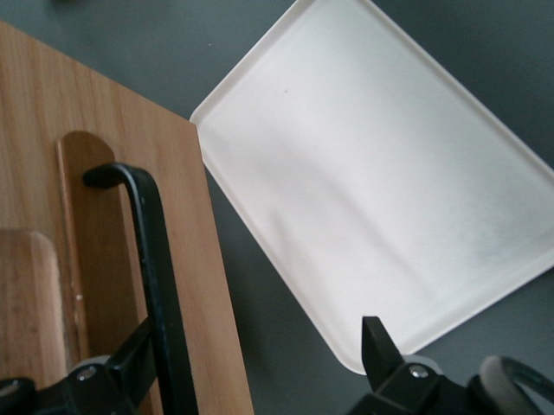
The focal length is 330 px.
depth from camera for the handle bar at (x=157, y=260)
13.0 centimetres or so.

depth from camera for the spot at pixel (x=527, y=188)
31.0 centimetres or so.

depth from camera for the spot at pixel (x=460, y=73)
33.5 centimetres or so.

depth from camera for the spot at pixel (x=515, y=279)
31.2 centimetres or so.

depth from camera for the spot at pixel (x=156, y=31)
48.4 centimetres or so.

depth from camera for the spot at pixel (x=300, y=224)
39.2 centimetres or so.

